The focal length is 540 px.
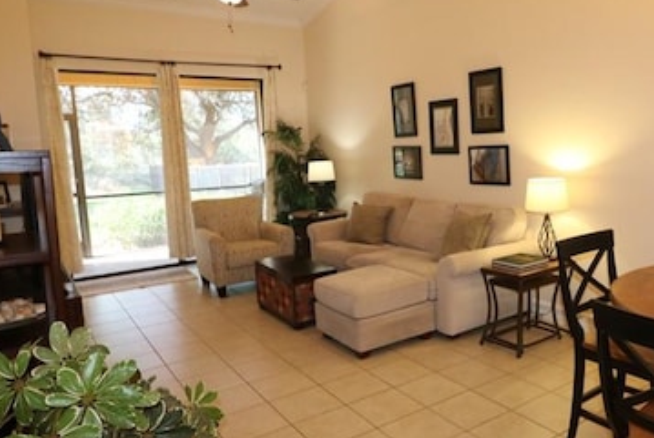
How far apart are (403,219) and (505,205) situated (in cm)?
119

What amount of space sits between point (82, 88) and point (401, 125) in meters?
3.70

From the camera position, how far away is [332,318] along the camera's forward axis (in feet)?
13.2

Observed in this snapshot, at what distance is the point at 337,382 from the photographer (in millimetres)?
3488

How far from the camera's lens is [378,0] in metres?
5.74

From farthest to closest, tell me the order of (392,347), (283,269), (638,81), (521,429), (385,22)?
(385,22) → (283,269) → (392,347) → (638,81) → (521,429)

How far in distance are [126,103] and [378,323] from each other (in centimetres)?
465

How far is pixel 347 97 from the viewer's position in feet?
21.9

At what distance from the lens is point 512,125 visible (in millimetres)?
4253

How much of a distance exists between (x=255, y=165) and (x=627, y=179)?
518 cm

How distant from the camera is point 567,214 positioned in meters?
3.87

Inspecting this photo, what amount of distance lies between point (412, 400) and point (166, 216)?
188 inches

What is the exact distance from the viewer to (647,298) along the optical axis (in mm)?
1894

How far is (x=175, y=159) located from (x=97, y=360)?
5.91 m

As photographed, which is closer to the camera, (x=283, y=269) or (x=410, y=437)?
(x=410, y=437)

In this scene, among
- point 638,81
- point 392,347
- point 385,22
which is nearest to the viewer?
point 638,81

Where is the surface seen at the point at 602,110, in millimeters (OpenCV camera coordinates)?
(1916, -756, 3504)

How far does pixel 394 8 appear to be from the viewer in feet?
18.0

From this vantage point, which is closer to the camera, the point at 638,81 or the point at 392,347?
the point at 638,81

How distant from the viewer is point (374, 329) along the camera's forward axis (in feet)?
12.4

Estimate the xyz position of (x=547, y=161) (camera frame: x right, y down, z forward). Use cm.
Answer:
(172, -45, 400)

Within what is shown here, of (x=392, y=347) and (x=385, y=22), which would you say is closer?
(x=392, y=347)

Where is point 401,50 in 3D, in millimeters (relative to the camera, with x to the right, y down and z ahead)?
(782, -1726, 5480)
